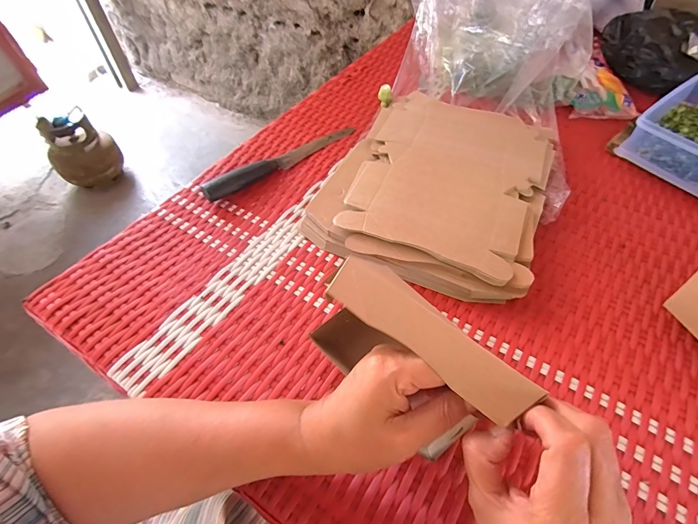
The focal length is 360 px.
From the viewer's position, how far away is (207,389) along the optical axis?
326 millimetres

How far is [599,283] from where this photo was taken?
396 millimetres

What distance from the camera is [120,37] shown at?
6.646ft

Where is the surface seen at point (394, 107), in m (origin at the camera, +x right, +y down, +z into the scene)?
(0.070, -0.240, 0.557)

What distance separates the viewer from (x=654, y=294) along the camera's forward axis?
15.22 inches

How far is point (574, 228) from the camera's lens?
17.51 inches

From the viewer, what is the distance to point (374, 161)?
479 mm

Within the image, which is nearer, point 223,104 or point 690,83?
point 690,83

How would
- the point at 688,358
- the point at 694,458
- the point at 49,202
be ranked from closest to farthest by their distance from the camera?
1. the point at 694,458
2. the point at 688,358
3. the point at 49,202

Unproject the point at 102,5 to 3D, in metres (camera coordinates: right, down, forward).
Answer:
(-1.329, -1.382, 1.940)

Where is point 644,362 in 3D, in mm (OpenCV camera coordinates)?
(283, 96, 343)

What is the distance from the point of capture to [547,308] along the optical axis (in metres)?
0.381

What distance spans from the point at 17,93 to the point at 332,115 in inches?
53.87

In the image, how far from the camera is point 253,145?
541 millimetres

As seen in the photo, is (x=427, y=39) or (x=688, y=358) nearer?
(x=688, y=358)

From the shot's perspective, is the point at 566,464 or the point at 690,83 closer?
the point at 566,464

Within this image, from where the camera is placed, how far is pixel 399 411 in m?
0.214

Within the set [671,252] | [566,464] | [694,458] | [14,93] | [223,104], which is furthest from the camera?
[223,104]

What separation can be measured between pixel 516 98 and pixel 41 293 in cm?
69.1

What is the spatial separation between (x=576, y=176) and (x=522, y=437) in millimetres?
435

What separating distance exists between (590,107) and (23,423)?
79.5cm

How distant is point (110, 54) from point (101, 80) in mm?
185

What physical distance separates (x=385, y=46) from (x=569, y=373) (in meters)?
0.689
